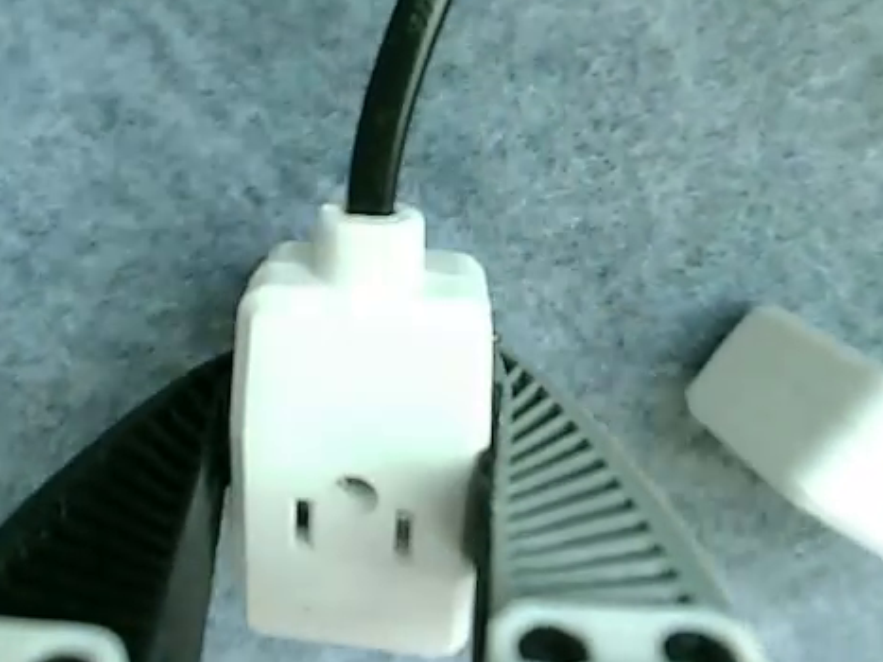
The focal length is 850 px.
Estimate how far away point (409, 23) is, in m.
0.096
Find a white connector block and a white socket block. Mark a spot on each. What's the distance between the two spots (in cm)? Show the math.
White connector block: pixel (365, 330), depth: about 10.0 cm
White socket block: pixel (827, 424), depth: about 10.8 cm
Difference across the image: about 6.0 cm
Depth difference = 10.8 - 10.0 = 0.8 cm
Total distance = sqrt(difference across the image^2 + depth difference^2) = sqrt(6.0^2 + 0.8^2) = 6.1 cm
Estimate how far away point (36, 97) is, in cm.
12.0
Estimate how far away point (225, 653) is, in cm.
15.4
